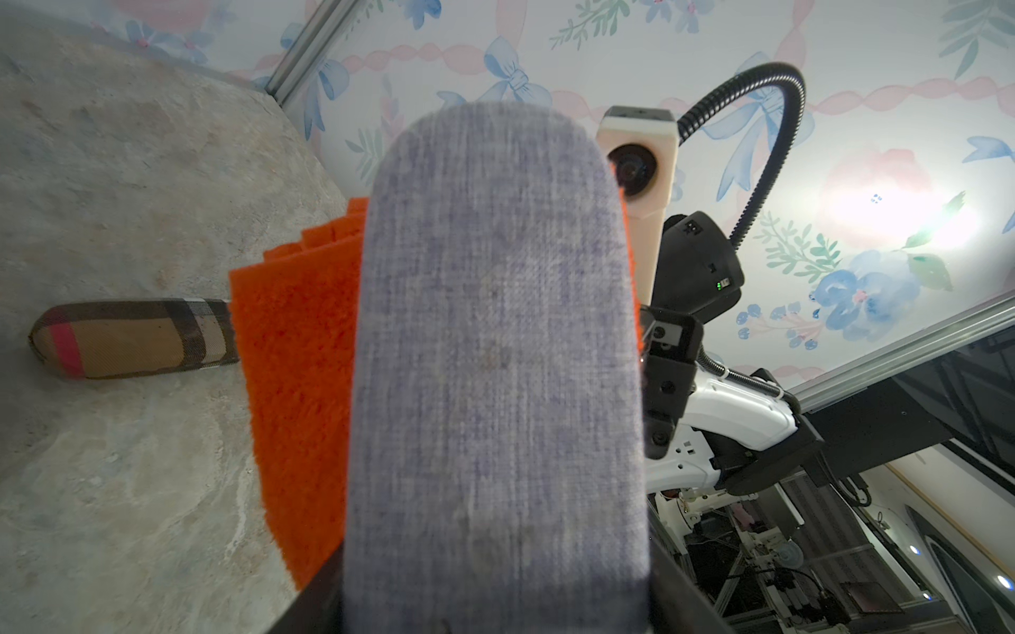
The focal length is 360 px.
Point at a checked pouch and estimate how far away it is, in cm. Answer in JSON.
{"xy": [131, 339], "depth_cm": 27.3}
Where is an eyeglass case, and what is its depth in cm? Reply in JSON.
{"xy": [495, 356], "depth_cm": 6.7}
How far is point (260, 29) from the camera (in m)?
0.581
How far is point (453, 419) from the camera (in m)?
0.066
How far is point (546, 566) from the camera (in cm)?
6.3
